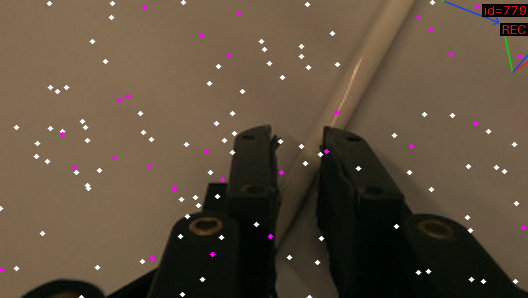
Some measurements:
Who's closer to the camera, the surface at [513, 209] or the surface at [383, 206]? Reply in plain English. In the depth comparison of the surface at [513, 209] and the surface at [383, 206], the closer one is the surface at [383, 206].
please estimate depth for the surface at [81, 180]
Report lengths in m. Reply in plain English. Measured from the camera, the surface at [81, 180] is 0.112 meters away.
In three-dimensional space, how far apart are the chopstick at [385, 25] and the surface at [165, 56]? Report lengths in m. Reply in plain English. The real-world distance between the chopstick at [385, 25] and the surface at [165, 56] is approximately 0.066 meters.
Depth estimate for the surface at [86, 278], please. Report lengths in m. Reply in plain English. Seen from the camera, the surface at [86, 278] lies at a depth of 0.106 meters.
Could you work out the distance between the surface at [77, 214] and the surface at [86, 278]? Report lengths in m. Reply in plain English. The distance of the surface at [77, 214] from the surface at [86, 278] is about 0.017 meters.
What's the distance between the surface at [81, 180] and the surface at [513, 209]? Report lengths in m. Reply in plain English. The surface at [81, 180] and the surface at [513, 209] are 0.114 meters apart.
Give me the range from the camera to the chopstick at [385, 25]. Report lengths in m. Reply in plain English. The distance between the lens and the chopstick at [385, 25] is 0.122 meters.
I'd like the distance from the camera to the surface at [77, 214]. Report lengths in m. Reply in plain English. The depth of the surface at [77, 214] is 0.110 meters.
